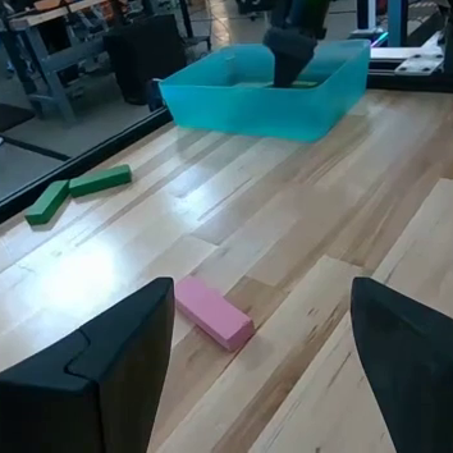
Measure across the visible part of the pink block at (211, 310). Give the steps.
True span ≈ 2.7 cm
Endpoints: (199, 327), (223, 297)
Apparent span = sqrt((223 - 199)^2 + (327 - 297)^2) = 38 px
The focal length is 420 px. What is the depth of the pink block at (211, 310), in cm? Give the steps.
Depth = focal length * true span / apparent span = 420 * 2.7 / 38 = 29.8 cm
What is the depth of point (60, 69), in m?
3.419
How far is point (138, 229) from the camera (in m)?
0.422
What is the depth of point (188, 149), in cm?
55.6
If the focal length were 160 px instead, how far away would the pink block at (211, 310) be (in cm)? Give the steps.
Depth = focal length * true span / apparent span = 160 * 2.7 / 38 = 11.4 cm
